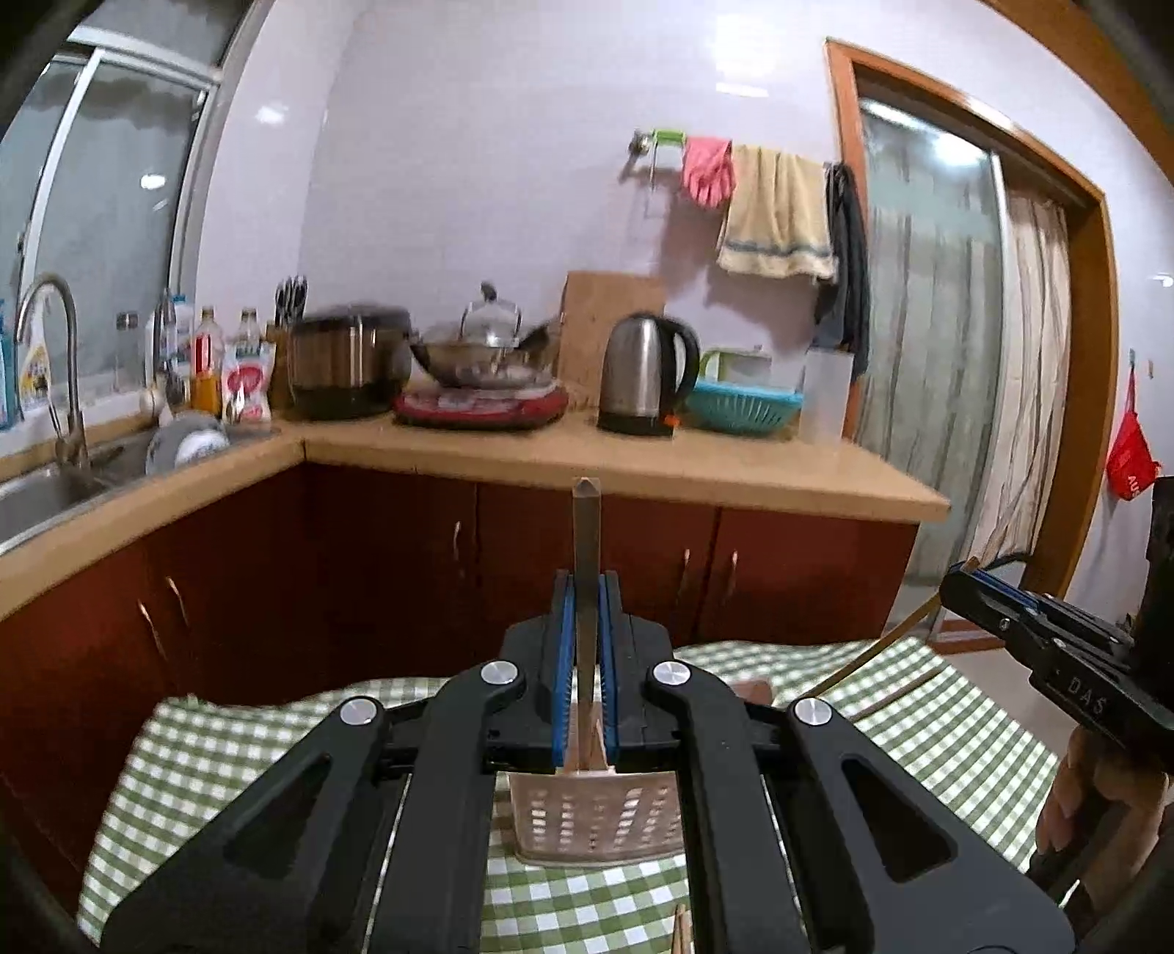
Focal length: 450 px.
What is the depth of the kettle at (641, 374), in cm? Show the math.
True size ~ 17.4 cm
Opposite edges: (602, 365), (692, 387)
Size in pixels = sqrt((692 - 602)**2 + (387 - 365)**2) = 93 px
Distance = focal length * true size / size in pixels = 450 * 17.4 / 93 = 84.2 cm
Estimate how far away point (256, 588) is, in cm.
59.1
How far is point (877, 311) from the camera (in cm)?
122.3
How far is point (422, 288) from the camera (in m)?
1.159
